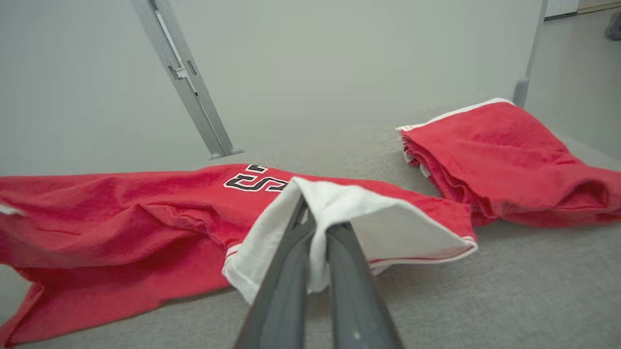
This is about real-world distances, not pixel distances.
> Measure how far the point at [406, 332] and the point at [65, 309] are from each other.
279 millimetres
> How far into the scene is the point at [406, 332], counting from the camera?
148 millimetres
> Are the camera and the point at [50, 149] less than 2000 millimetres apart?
Yes
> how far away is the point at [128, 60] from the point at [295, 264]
748 millimetres
